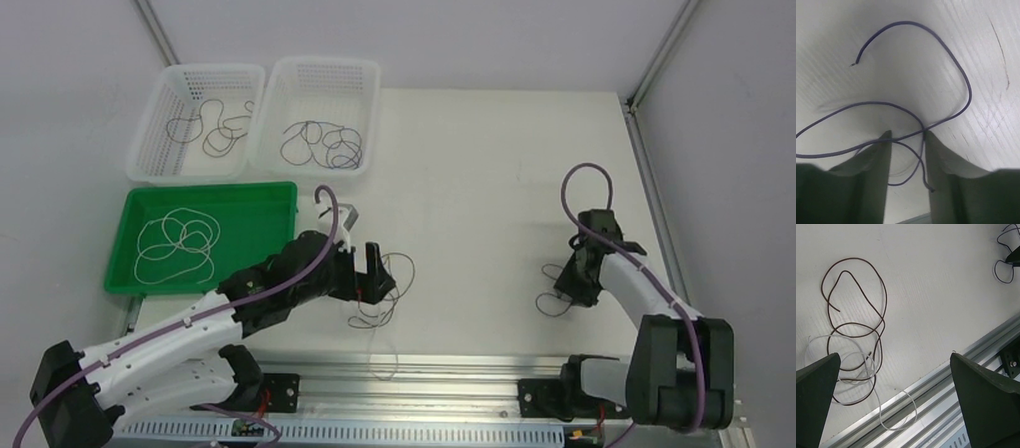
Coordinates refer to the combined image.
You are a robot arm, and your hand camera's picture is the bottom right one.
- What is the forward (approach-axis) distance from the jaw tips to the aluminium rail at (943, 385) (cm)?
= 6.5
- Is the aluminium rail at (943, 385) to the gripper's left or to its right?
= right
